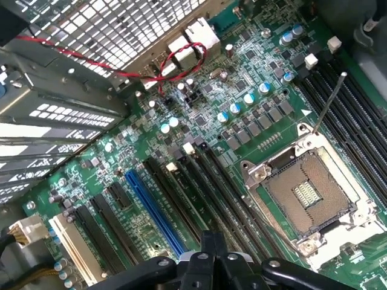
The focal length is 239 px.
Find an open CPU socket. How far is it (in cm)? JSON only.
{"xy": [308, 193], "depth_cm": 19.7}
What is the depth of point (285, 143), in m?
0.199
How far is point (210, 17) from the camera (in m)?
0.190
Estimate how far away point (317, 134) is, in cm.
19.2
